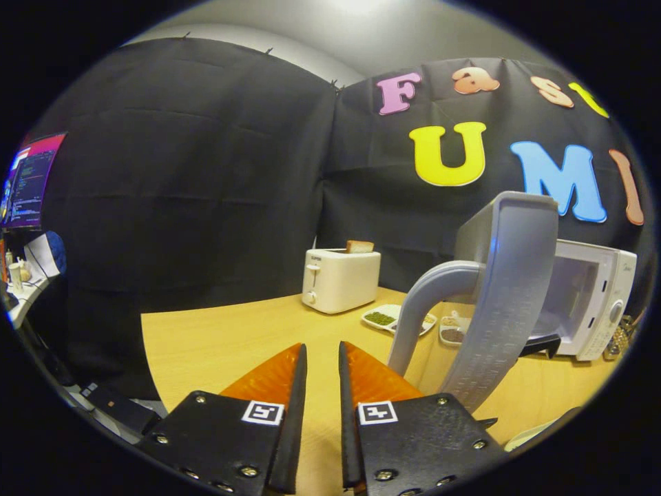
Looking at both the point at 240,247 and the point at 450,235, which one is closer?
the point at 450,235

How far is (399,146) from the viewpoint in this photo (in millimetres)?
783

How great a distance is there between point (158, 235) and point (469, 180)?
3.284 ft

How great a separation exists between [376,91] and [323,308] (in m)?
1.164

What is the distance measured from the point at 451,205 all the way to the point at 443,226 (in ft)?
0.284

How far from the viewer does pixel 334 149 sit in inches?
39.90

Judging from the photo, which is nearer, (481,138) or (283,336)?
(283,336)

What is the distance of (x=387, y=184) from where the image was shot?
81.9 cm

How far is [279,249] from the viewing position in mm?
879

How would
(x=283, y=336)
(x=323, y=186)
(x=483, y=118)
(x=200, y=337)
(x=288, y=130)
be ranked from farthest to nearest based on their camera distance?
(x=323, y=186)
(x=288, y=130)
(x=483, y=118)
(x=283, y=336)
(x=200, y=337)

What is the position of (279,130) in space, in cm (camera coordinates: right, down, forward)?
(-20.9, -56.8, 81.1)

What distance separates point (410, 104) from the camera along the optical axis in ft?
2.430

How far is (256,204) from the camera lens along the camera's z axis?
787 millimetres

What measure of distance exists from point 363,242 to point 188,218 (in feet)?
1.797

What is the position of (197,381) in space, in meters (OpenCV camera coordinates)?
(-0.163, 0.185, 0.191)

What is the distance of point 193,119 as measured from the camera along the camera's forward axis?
0.552m

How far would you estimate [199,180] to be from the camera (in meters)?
0.623

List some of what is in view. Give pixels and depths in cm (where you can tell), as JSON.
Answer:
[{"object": "wooden table", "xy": [211, 344], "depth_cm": 29.3}, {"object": "microwave", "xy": [593, 303]}, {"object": "small white dishes", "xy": [387, 318], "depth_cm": 46.5}, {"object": "toaster", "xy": [341, 279], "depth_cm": 50.1}]
